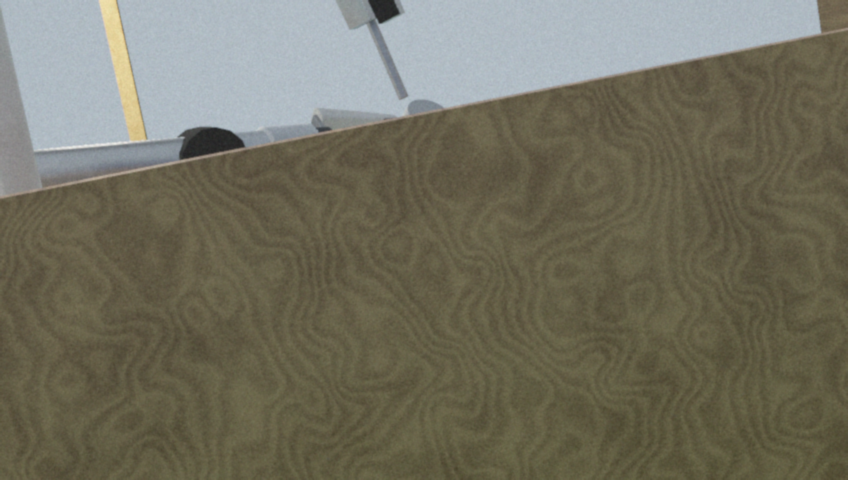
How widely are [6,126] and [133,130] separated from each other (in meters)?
1.943

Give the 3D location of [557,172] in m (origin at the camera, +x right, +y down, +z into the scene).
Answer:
(0.085, -0.043, 0.875)

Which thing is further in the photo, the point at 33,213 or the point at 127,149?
the point at 127,149

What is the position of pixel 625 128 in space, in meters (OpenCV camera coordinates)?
(0.129, -0.071, 0.878)

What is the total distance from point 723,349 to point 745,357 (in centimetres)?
1.7

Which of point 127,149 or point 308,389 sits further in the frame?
point 127,149

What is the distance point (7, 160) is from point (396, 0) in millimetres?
412

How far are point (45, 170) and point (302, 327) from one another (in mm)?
763

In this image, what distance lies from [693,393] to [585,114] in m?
0.200

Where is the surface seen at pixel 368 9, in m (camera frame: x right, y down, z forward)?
(-0.038, -0.159, 0.946)

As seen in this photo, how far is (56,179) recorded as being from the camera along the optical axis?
153.2 cm

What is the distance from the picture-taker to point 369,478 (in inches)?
34.70

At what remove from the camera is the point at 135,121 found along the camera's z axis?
3.107 meters

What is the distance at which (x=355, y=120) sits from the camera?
1.731m

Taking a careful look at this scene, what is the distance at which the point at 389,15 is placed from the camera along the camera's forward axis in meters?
0.991

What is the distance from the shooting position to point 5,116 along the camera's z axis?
119.3 cm

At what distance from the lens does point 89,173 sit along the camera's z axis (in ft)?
5.047

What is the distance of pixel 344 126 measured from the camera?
1729mm

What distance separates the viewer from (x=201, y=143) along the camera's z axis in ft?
5.075

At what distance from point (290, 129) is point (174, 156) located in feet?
0.485
